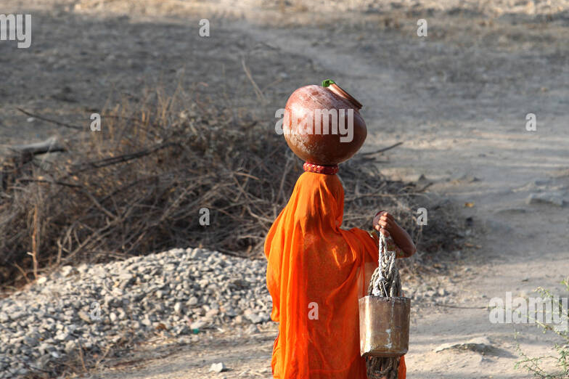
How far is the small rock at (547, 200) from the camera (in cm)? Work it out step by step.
Edge pixels: (527, 198), (567, 202)
Real size ≈ 25.0 cm
Size in the image = √((567 - 527)² + (202 - 198)²) = 40 px
Focal length ≈ 2040 px
Distance = focal length × real size / size in the image = 2040 × 25.0 / 40 = 1275.0 cm
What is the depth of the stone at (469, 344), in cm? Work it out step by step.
Edge pixels: (435, 348), (496, 348)
Real size ≈ 28.3 cm
Size in the image = 496 - 435 = 61 px
Distance = focal length × real size / size in the image = 2040 × 28.3 / 61 = 946.4 cm
